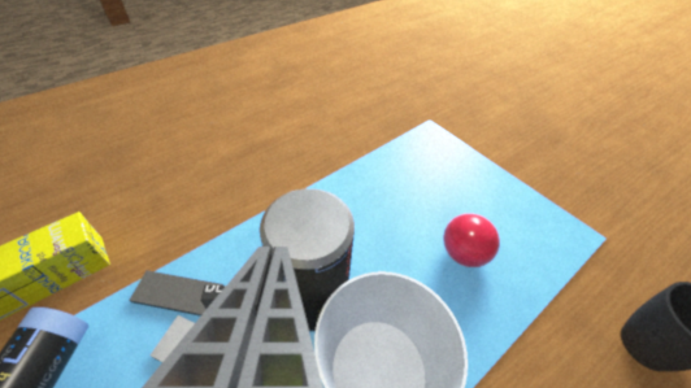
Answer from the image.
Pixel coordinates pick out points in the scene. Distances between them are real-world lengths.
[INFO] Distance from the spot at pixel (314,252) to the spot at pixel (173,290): 18 cm
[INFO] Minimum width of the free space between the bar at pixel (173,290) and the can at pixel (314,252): 5 cm
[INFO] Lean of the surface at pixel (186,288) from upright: 90°
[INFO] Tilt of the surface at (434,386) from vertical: 10°
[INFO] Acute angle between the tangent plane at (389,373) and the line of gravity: 90°
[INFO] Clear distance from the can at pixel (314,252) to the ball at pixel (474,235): 10 cm
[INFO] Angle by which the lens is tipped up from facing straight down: 39°
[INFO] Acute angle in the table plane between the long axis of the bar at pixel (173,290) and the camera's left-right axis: 8°
